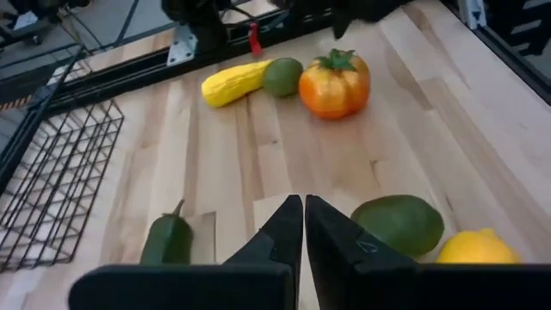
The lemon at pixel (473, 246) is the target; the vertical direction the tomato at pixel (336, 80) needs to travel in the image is down.
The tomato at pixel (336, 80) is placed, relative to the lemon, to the left in this shot.
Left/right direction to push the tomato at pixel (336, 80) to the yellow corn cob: left.
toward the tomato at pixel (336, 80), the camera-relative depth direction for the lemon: farther
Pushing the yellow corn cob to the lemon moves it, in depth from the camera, closer
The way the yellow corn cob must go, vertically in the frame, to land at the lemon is down.
